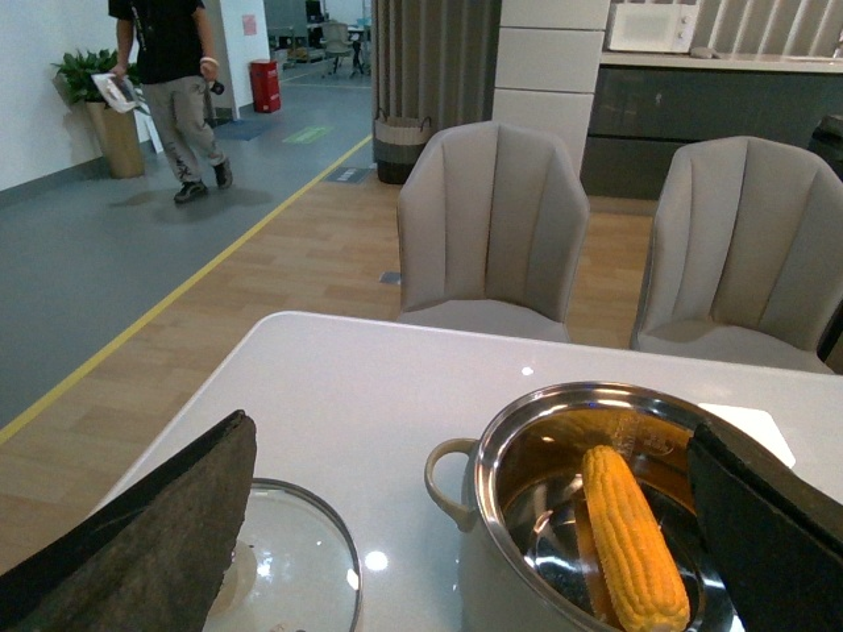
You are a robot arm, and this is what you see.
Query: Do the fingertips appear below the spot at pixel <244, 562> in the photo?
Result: No.
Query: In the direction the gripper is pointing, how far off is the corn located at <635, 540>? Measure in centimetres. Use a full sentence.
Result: The corn located at <635, 540> lies ahead of the gripper tips, along the gripper axis, by 17.3 cm.
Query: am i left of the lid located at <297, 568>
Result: no
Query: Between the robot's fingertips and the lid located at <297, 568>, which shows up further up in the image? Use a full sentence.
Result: In the image, the robot's fingertips appear further up.
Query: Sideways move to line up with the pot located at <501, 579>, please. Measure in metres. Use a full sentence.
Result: The sideways correction needed to align the end effector with the pot located at <501, 579> is 0.043 m right.
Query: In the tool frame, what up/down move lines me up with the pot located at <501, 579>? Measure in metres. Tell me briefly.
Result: Move 0.237 m down.
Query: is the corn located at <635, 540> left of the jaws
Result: no
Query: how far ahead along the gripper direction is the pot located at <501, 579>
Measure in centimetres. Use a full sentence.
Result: The gripper's remaining advance to be level with the pot located at <501, 579> is 12.9 cm.
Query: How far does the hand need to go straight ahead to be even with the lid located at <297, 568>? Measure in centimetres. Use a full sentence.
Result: For the fingertips to be even with the lid located at <297, 568>, the arm must advance 21.8 cm.
